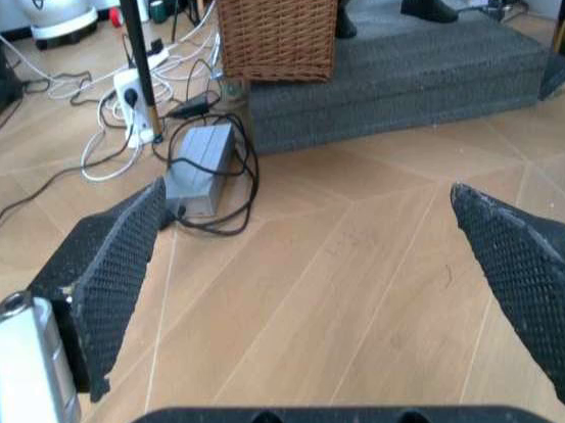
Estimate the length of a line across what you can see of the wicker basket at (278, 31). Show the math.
True span ≈ 28.6 cm
Opposite edges: (221, 30), (334, 32)
Span in the image = sqrt((334 - 221)^2 + (32 - 30)^2) = 113 px
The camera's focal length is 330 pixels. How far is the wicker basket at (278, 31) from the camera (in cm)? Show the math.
Depth = focal length * true span / span in the image = 330 * 28.6 / 113 = 83.5 cm
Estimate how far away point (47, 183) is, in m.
0.968
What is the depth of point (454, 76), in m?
0.843
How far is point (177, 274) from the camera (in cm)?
66.6
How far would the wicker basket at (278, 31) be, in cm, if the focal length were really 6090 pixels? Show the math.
Depth = focal length * true span / span in the image = 6090 * 28.6 / 113 = 1541.4 cm
